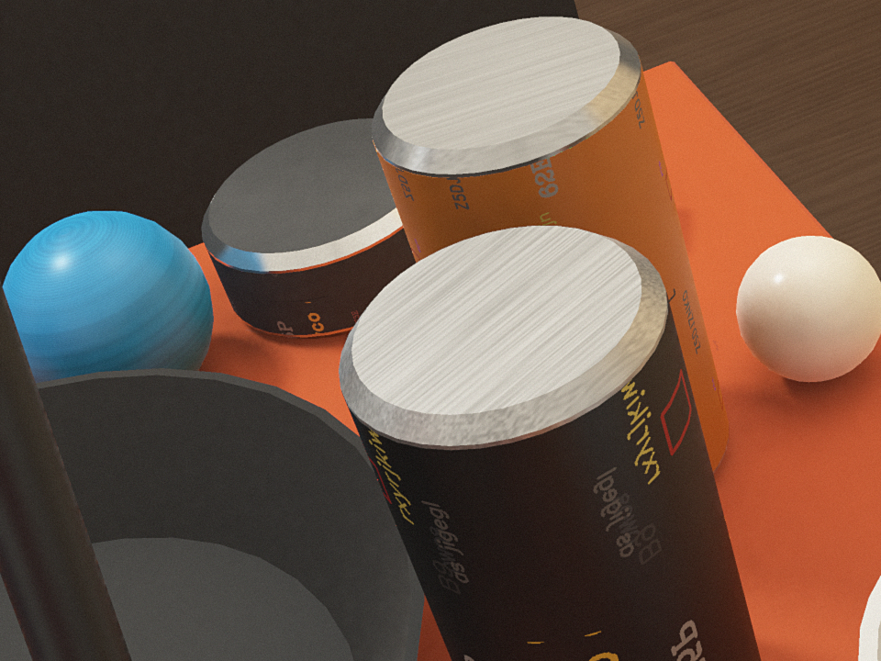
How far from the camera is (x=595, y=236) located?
34.8 centimetres

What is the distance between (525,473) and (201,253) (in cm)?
33.3

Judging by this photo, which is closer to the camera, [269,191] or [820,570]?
[820,570]

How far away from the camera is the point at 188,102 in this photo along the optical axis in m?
0.820

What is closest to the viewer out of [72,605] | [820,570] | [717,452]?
[72,605]

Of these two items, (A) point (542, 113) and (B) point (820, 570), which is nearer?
(A) point (542, 113)

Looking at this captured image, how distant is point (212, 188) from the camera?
84.6 centimetres

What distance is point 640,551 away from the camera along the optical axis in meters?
0.336

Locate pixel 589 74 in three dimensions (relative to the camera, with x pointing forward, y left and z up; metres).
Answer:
(0.401, -0.034, 0.059)

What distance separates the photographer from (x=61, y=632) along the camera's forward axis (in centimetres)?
22.2

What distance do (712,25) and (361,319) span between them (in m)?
2.161

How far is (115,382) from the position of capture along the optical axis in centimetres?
49.9

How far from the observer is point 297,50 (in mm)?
820

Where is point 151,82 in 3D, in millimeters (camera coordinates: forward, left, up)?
(810, 134, 115)

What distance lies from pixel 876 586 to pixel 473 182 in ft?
0.453

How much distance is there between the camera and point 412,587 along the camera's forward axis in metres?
0.397

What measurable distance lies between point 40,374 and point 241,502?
84 millimetres

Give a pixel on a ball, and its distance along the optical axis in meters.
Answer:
[809,308], 0.456 meters
